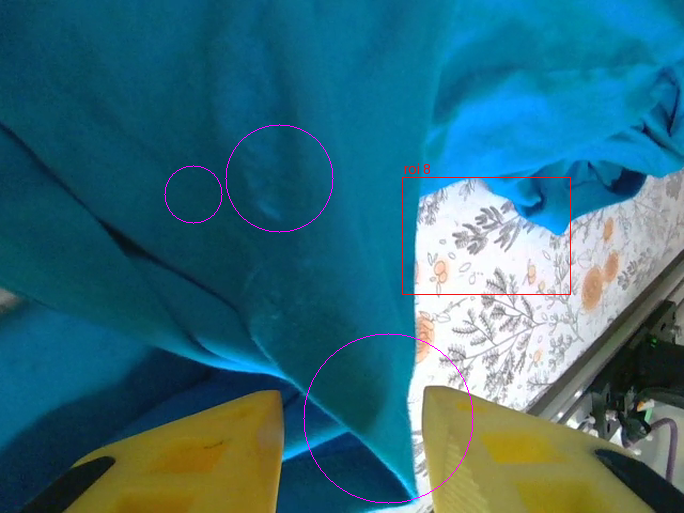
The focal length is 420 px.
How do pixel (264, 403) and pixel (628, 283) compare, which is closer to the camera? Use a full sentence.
Comparing pixel (264, 403) with pixel (628, 283), the nearer to the camera is pixel (264, 403).

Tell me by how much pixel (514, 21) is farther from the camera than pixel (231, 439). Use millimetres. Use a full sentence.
Measured from the camera, pixel (514, 21) sits behind pixel (231, 439) by 118 mm.

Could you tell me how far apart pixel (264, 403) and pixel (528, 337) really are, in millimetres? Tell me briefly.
Straight-line distance, pixel (264, 403) to pixel (528, 337): 267 mm.

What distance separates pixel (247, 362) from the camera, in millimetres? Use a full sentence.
The distance between the lens and pixel (247, 362) is 119 mm.

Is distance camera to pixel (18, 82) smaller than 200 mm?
Yes

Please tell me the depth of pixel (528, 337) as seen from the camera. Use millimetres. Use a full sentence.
Pixel (528, 337) is at a depth of 302 mm.

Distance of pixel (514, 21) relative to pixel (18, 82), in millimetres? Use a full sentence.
The 3D distance between pixel (18, 82) and pixel (514, 21) comes to 191 mm.

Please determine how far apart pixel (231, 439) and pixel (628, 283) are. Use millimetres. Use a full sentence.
The distance of pixel (231, 439) from pixel (628, 283) is about 455 mm.

